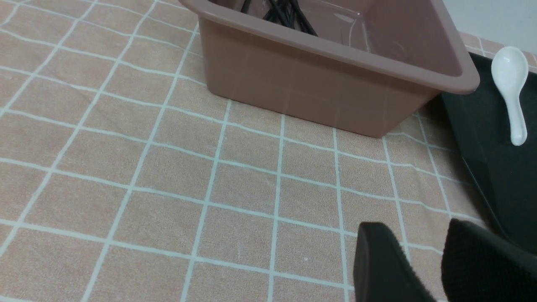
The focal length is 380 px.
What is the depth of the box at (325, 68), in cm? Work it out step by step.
Real size ≈ 19.3 cm
Edges: (204, 68), (476, 68)
Size in the image = 476 − 204 = 272 px
Distance from the camera = focal length × real size / size in the image = 380 × 19.3 / 272 = 27.0 cm
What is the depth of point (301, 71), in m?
0.259
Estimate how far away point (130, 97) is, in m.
0.276
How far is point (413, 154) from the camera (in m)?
0.336
